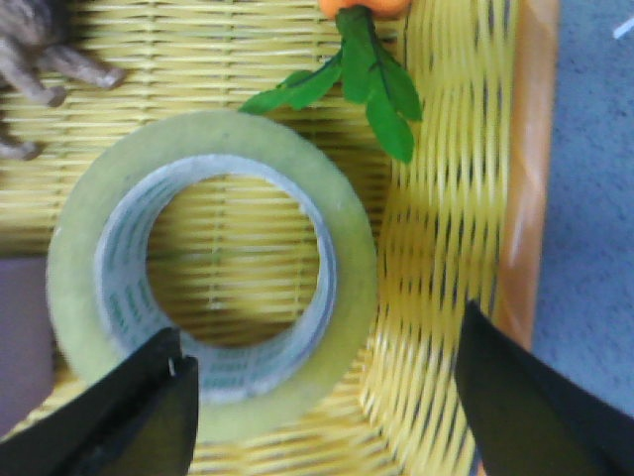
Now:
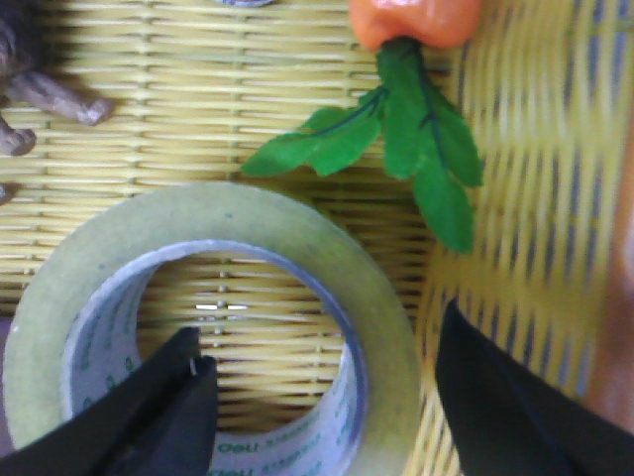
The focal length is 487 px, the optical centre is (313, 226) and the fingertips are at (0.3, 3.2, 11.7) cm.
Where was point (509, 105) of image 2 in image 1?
[439, 58]
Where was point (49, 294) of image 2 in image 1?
[85, 202]
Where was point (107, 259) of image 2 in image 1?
[132, 171]
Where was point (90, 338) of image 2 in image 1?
[115, 245]
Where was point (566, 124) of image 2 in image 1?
[476, 62]
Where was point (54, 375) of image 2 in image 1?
[89, 269]
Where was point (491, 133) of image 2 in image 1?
[428, 82]
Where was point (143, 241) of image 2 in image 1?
[159, 157]
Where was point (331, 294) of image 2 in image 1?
[306, 194]
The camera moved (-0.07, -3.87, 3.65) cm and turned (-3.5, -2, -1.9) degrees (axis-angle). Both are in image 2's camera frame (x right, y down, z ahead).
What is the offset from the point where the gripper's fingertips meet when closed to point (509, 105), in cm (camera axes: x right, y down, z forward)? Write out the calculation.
Same point in image 1: (439, 58)
Lens distortion: small
Without the rotation = (439, 58) rotated by (3.5, 2, 1.9) degrees = (467, 27)
Parallax in y = 27 − 105 = -78 px
Pixels from centre = 27 − 226 = -199 px
Depth = (focal length × move down − pixels from centre × move ahead) / parallax = (487 × (-3.87) − (-199) × 3.65) / (-78) = (-1884.69 − (-726.35)) / (-78) = -1158.34 / (-78) = 14.9 cm
Right of the camera = (x − centre x) × depth / focal length = (509 − 313) × 14.9 / 487 = 6.0 cm
Down from the camera = (y − centre y) × depth / focal length = (105 − 226) × 14.9 / 487 = -3.7 cm
From the fingertips = (right, down, depth) − fingertips = (6.0, -3.7, 14.9) − (0.3, 3.2, 11.7) = (5.7, -6.9, 3.2) cm
Would the fingertips close on that exact spot? no
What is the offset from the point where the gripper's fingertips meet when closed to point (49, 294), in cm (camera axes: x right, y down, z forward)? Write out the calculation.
Same point in image 1: (85, 202)
Lens distortion: small
Without the rotation = (85, 202) rotated by (3.5, 2, 1.9) degrees = (106, 165)
Parallax in y = 165 − 294 = -129 px
Pixels from centre = 165 − 226 = -61 px
Depth = (focal length × move down − pixels from centre × move ahead) / parallax = (487 × (-3.87) − (-61) × 3.65) / (-129) = (-1884.69 − (-222.65)) / (-129) = -1662.04 / (-129) = 12.9 cm
Right of the camera = (x − centre x) × depth / focal length = (49 − 313) × 12.9 / 487 = -7.0 cm
Down from the camera = (y − centre y) × depth / focal length = (294 − 226) × 12.9 / 487 = 1.8 cm
From the fingertips = (right, down, depth) − fingertips = (-7.0, 1.8, 12.9) − (0.3, 3.2, 11.7) = (-7.3, -1.4, 1.2) cm
Would the fingertips close on that exact spot? no
